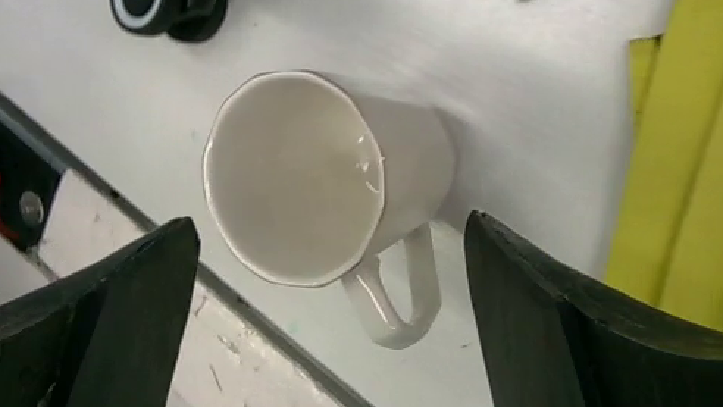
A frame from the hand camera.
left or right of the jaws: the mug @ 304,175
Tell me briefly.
The answer is left.
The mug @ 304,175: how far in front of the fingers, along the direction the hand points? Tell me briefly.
7.4 cm in the pointing direction.
